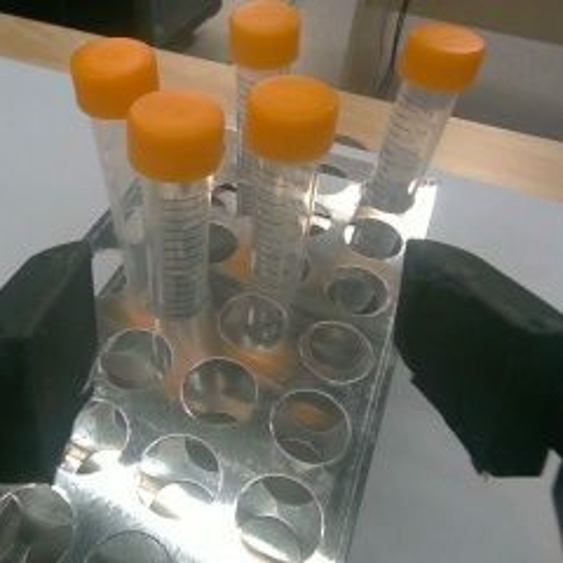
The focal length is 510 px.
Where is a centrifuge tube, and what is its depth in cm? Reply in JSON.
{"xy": [174, 118], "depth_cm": 11.5}
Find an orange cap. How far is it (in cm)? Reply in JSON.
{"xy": [113, 64], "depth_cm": 11.9}
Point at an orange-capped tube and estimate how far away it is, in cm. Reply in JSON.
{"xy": [263, 24], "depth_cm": 14.3}
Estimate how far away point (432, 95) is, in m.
0.14
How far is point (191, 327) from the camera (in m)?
0.14
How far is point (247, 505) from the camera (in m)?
0.11
